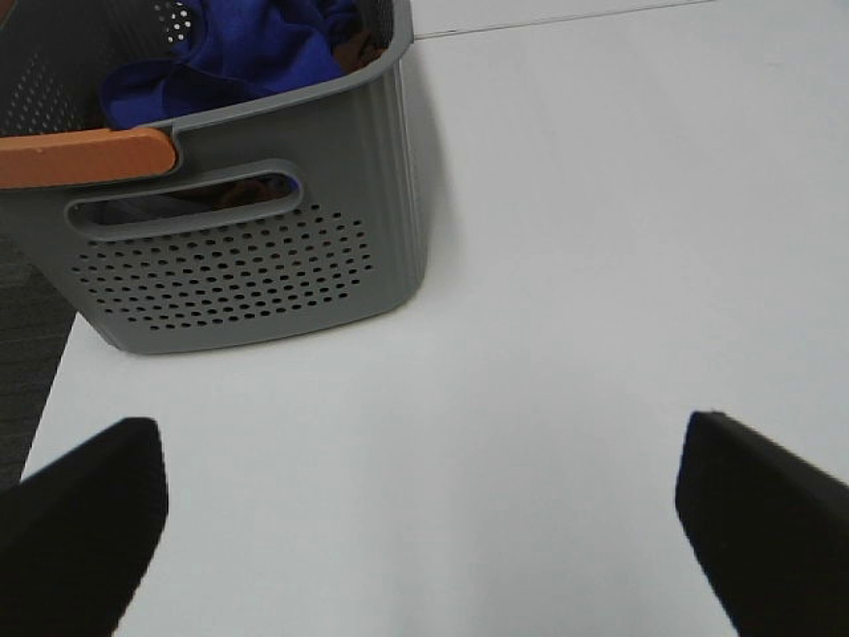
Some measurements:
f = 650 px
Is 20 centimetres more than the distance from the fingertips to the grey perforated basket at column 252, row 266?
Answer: No
